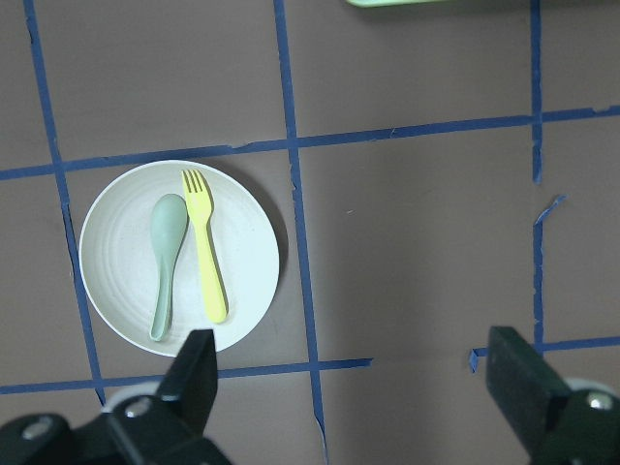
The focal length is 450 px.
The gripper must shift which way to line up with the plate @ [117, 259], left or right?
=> Left
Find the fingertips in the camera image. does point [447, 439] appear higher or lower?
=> Lower
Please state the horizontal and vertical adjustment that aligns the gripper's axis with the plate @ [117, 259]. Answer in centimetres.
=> Left by 22 centimetres / down by 5 centimetres
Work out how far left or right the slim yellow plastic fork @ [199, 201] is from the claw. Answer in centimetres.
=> Left by 14 centimetres
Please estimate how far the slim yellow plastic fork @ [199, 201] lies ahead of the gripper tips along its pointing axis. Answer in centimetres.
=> 29 centimetres
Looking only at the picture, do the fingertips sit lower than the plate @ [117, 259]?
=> Yes
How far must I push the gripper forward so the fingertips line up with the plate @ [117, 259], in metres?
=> 0.30 metres
